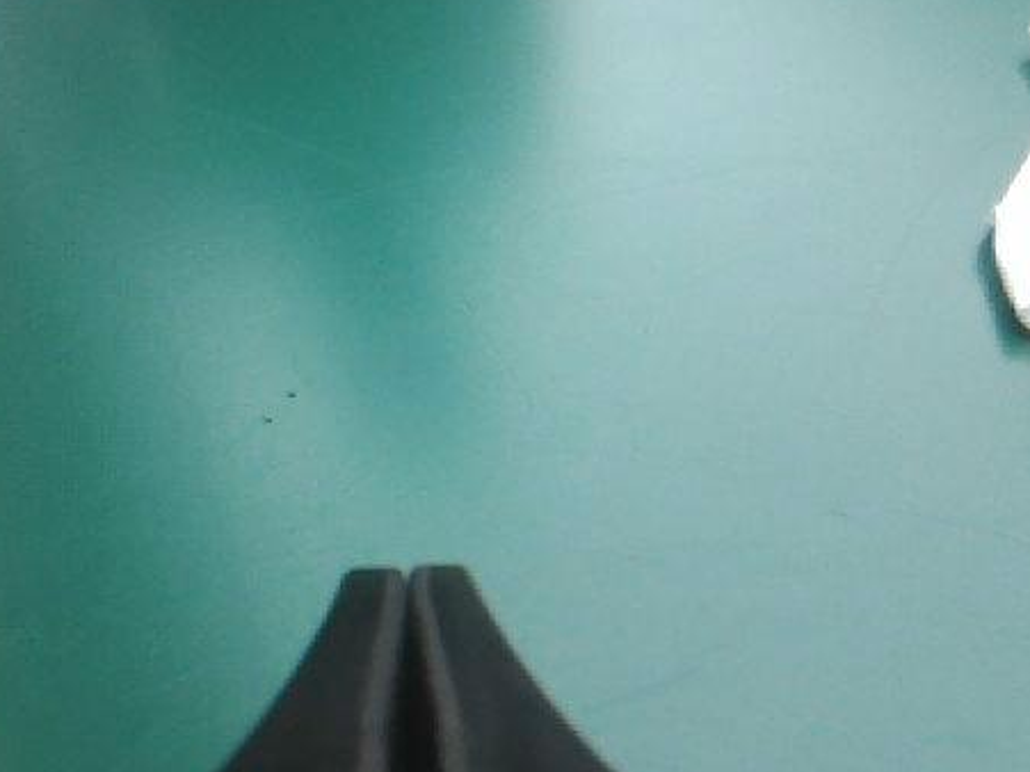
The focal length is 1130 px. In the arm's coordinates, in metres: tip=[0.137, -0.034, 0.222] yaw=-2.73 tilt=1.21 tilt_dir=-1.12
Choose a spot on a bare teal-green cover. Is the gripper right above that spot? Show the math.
Bare teal-green cover: pixel (135, 316)
Going straight down, the gripper lands: below the image
Gap right in the image ~ -0.116 m
Gap up in the image ~ 0.261 m
Image right, in the arm's axes = (cos(yaw), sin(yaw)) = (cos(-2.73), sin(-2.73)) = (-0.916, -0.400)
Image up, in the arm's axes = (-sin(yaw), cos(yaw)) = (0.400, -0.916)
Move = gap right * image right + gap up * image up = -0.116 * (-0.916, -0.400) + 0.261 * (0.400, -0.916) = (0.211, -0.193) m
New position = tip + move = (0.137, -0.034) + (0.211, -0.193) = (0.348, -0.227) m
Length of the move = sqrt(0.211**2 + (-0.193)**2) = 0.286 m
Lined up (within 0.02 m)? 0.286 >= 0.02, so no
